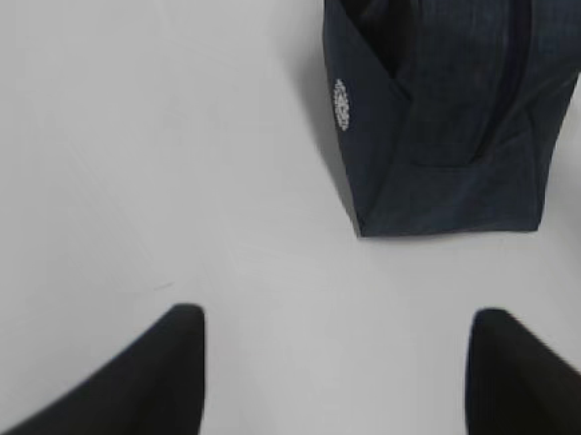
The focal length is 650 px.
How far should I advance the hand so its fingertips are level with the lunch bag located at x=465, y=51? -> The lunch bag located at x=465, y=51: 8.9 in.
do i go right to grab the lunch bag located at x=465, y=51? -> Yes
